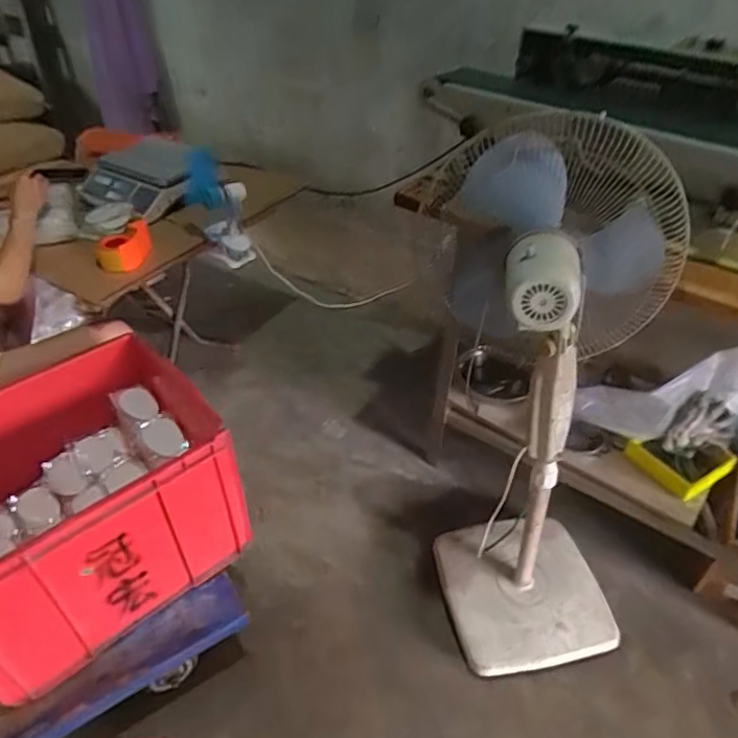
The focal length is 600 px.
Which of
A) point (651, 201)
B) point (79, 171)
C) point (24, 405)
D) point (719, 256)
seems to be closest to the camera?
point (651, 201)

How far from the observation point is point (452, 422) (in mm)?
1586

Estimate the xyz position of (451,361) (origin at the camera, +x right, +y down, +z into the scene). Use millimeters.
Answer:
(198, -19, 1440)

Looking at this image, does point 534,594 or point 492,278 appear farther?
point 534,594

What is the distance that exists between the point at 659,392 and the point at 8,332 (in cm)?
181.5

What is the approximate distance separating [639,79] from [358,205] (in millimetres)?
1037

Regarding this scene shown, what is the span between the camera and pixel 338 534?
1549 millimetres

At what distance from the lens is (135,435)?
1308mm

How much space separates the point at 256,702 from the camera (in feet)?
4.223

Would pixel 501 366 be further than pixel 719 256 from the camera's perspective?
Yes

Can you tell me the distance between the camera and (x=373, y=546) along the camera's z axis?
153.4cm

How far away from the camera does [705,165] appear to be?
982mm

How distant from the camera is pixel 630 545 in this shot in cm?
145.4

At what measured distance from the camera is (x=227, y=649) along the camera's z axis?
52.32 inches

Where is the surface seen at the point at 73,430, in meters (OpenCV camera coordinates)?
(-0.640, 0.133, 1.291)

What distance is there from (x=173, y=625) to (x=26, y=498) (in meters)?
0.417

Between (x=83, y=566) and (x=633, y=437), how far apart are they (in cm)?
121.7

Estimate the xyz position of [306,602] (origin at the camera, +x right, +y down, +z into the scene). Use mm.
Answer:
(-149, 560, 1429)

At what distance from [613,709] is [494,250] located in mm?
966

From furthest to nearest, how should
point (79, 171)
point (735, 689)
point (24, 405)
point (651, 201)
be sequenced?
1. point (79, 171)
2. point (735, 689)
3. point (24, 405)
4. point (651, 201)

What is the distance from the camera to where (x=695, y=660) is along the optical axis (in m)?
1.366

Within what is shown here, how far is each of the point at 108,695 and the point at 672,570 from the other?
4.197 ft

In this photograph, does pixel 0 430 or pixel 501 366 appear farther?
pixel 501 366
